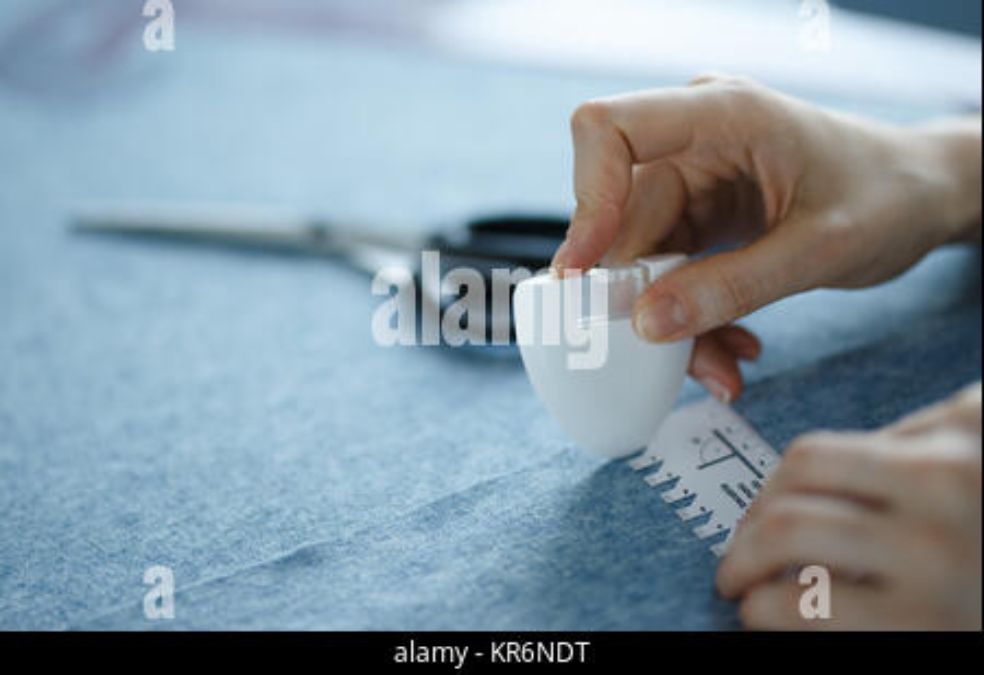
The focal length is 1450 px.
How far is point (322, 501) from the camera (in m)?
0.448
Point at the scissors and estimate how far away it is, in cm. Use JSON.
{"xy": [357, 245], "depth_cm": 60.2}
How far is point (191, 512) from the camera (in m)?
0.446
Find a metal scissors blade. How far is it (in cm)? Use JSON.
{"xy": [256, 232], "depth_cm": 61.5}
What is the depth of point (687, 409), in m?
0.473
